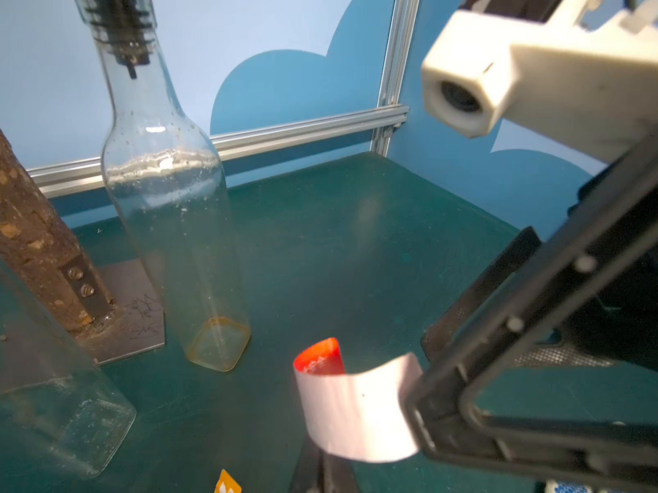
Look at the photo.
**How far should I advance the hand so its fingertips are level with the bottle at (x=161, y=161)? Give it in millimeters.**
Close to 90 mm.

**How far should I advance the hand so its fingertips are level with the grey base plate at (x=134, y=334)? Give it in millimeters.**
Close to 162 mm.

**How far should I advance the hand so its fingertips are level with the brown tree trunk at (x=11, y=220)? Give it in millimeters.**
Close to 129 mm.

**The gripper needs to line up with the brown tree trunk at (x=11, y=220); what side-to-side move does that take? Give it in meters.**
Close to 0.222 m left.

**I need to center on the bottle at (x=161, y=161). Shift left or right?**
Pretty sure it's left.

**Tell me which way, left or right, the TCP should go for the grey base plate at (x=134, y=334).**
That's left.

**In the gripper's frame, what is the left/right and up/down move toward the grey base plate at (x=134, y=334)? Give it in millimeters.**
Go 192 mm left and 96 mm down.

